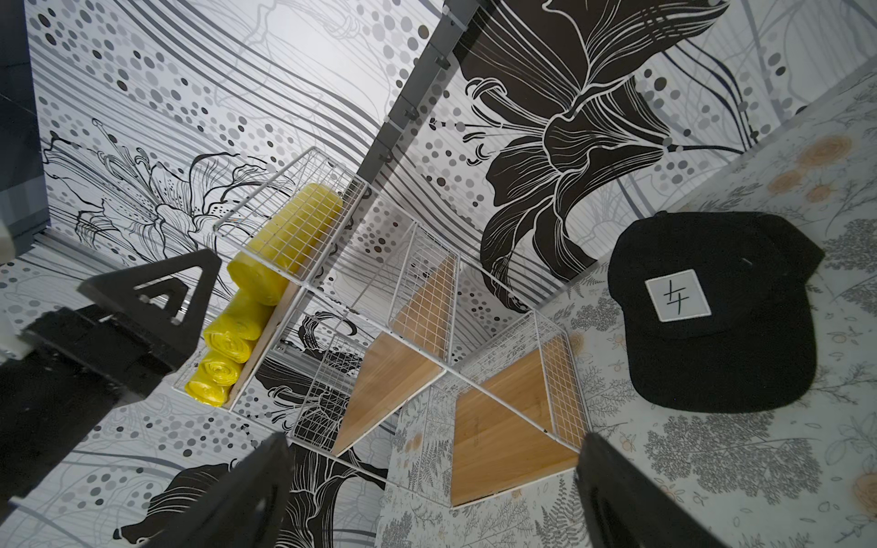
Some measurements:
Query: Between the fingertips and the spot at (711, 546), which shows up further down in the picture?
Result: The spot at (711, 546).
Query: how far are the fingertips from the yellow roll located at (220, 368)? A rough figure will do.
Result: 38 cm.
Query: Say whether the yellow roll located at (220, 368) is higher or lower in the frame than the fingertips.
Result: Higher.
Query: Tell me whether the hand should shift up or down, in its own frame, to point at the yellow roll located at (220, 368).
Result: Down.
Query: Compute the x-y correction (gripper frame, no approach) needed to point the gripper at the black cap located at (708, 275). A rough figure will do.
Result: 28 cm to the right / 6 cm down.
